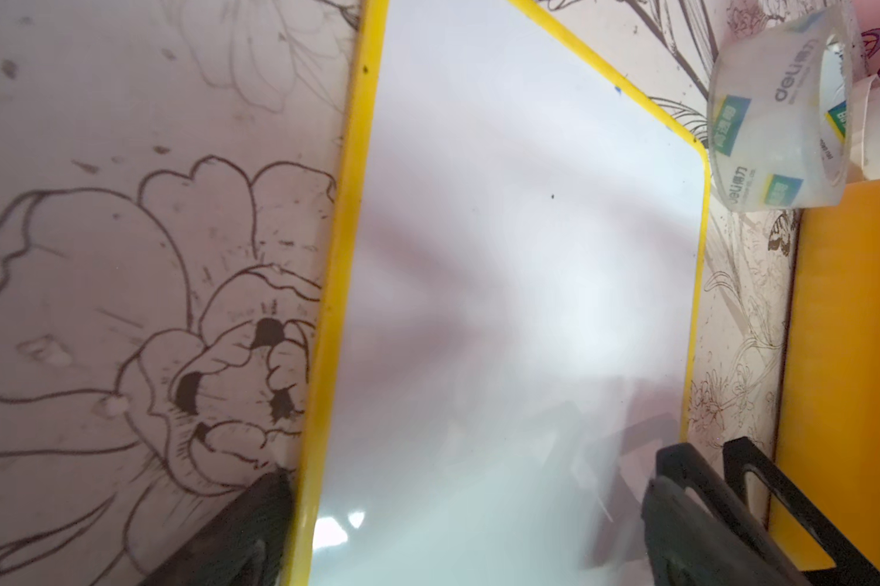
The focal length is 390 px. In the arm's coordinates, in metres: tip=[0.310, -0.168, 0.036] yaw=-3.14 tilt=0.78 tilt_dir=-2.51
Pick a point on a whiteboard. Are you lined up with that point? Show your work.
Whiteboard: at (503, 362)
Going straight down, the gripper lands at: (408, 454)
Gap right in the picture ~ 0.037 m
Gap up in the picture ~ 0.020 m
Picture right, in the arm's axes = (cos(yaw), sin(yaw)) = (cos(-3.14), sin(-3.14)) = (-1.000, -0.002)
Picture up, in the arm's axes = (-sin(yaw), cos(yaw)) = (0.002, -1.000)
Move = gap right * picture right + gap up * picture up = 0.037 * (-1.000, -0.002) + 0.020 * (0.002, -1.000) = (-0.037, -0.020) m
Target = tip + move = (0.310, -0.168) + (-0.037, -0.020) = (0.273, -0.188) m
Length of the move = sqrt((-0.037)**2 + (-0.020)**2) = 0.042 m
Lined up (within 0.02 m)? 0.042 >= 0.02, so no
